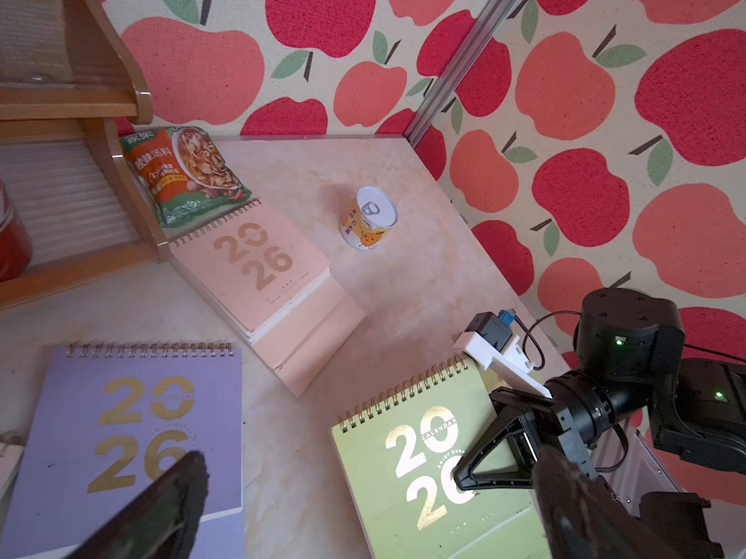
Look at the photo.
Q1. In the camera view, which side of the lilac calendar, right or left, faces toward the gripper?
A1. Right

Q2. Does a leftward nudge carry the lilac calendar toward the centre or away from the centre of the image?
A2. Away from the centre

